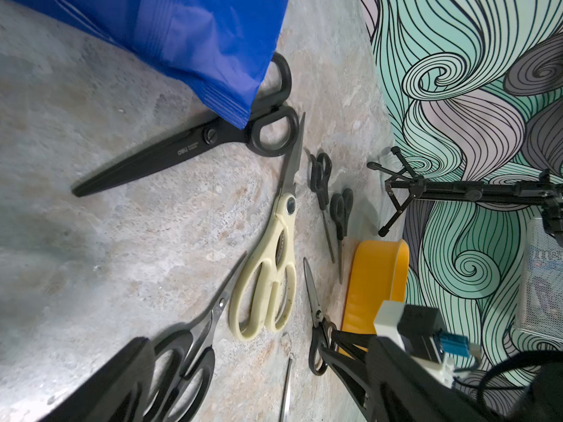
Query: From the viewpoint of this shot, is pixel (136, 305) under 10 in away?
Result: yep
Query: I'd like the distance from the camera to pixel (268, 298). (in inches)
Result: I'd estimate 8 in.
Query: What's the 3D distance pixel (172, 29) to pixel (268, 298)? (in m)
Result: Around 0.18 m, point to point.
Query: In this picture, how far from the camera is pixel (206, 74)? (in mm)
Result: Roughly 121 mm.
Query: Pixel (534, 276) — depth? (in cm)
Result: The camera is 63 cm from pixel (534, 276).
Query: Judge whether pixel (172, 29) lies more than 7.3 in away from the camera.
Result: nope
